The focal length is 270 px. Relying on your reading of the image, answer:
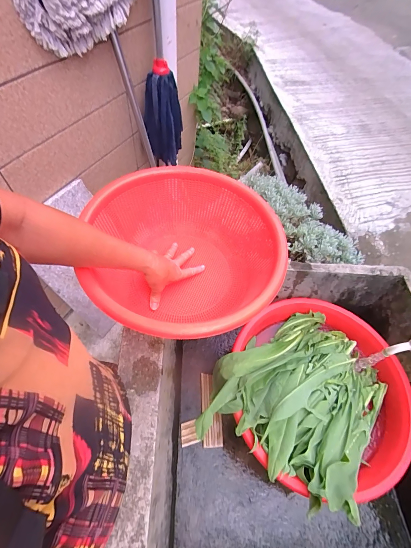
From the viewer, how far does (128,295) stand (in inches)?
22.80

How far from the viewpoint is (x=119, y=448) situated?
0.30m

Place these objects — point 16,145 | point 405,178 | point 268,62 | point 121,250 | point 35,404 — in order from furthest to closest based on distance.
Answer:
point 268,62 → point 405,178 → point 16,145 → point 121,250 → point 35,404

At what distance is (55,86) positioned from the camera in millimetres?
725

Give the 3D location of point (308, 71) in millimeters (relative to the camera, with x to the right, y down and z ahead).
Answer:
(819, -1609, 2178)

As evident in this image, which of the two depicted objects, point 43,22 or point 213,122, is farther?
point 213,122

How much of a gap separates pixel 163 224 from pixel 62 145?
0.47 m

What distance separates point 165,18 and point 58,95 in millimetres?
433

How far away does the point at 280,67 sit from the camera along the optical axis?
7.275ft

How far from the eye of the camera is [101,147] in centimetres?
98.6

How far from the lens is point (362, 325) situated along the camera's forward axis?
68.0 centimetres

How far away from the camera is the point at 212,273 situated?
0.64 meters

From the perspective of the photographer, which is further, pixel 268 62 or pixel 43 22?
pixel 268 62

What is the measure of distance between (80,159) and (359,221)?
1.31 m

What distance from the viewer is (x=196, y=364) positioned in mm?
729

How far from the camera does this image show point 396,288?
0.69m

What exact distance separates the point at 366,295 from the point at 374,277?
7.8cm

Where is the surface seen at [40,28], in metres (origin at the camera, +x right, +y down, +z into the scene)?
(-0.367, -0.545, 0.610)

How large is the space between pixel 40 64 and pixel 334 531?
1239mm

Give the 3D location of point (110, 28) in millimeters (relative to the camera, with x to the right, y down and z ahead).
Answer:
(-248, -644, 719)

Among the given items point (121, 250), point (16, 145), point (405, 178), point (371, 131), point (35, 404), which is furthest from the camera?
point (371, 131)

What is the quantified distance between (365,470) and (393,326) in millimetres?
333

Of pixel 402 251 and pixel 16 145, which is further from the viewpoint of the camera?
pixel 402 251
